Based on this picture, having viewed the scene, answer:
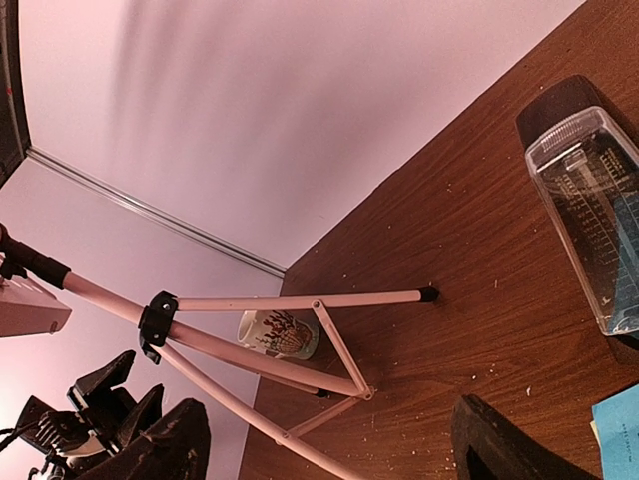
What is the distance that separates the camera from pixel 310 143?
0.659m

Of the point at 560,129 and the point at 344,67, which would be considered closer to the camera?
the point at 560,129

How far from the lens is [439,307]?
391mm

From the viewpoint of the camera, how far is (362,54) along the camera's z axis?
49.0 cm

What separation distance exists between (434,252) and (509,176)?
14.4 centimetres

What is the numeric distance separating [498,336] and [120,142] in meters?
0.893

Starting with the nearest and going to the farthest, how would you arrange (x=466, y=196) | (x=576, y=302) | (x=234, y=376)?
(x=576, y=302)
(x=466, y=196)
(x=234, y=376)

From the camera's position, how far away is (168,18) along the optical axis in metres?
0.474

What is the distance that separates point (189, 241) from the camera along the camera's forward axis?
970 mm

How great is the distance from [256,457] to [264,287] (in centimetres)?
52.4

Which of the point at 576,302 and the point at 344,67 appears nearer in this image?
the point at 576,302

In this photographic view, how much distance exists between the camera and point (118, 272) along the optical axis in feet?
2.655

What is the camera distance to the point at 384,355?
1.447ft

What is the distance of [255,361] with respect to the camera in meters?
0.328

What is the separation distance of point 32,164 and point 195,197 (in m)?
0.584

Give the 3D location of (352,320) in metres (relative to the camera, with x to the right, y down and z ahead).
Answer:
(0.048, 0.138, 0.555)

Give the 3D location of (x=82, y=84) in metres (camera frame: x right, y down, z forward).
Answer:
(-0.571, -0.361, 0.602)
